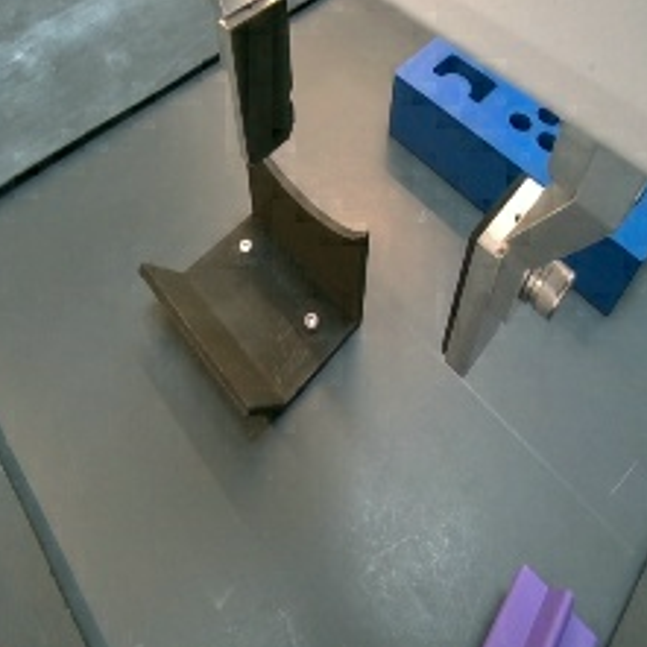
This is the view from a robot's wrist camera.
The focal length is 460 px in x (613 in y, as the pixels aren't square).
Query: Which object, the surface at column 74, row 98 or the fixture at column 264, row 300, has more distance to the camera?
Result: The surface at column 74, row 98 is further away.
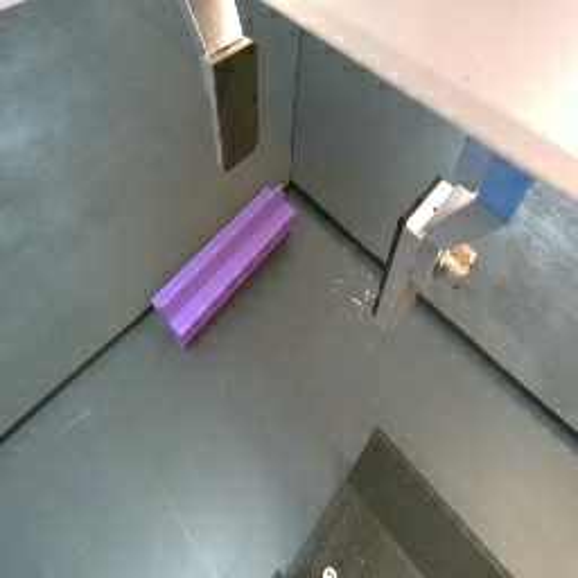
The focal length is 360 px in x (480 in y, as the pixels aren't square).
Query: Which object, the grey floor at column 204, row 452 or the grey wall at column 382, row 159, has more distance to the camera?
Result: The grey wall is further away.
